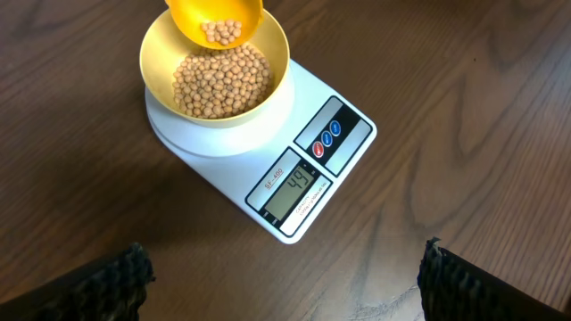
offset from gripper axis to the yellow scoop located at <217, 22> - 6.3 cm left, 7.0 cm up
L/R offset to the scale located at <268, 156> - 1.8 cm left
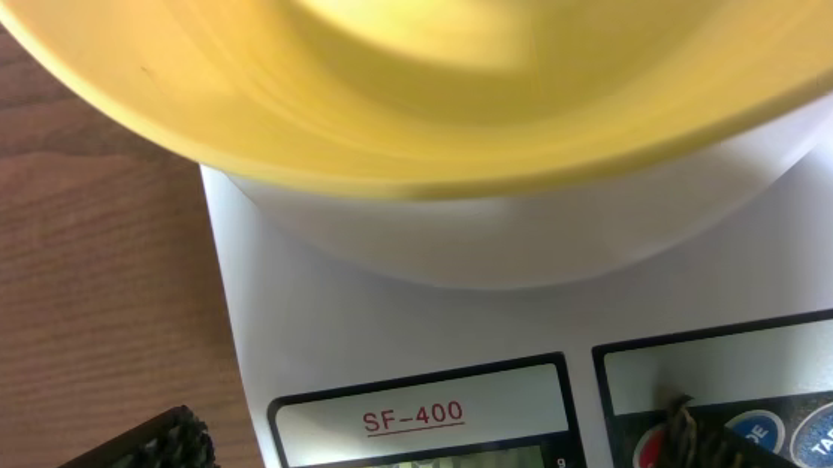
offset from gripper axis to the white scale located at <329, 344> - 2.3 cm left, 1.0 cm up
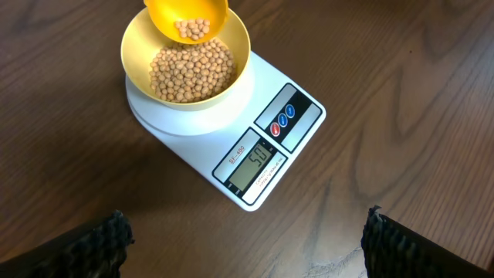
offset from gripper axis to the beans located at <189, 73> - 6.1 cm left, 1.9 cm up
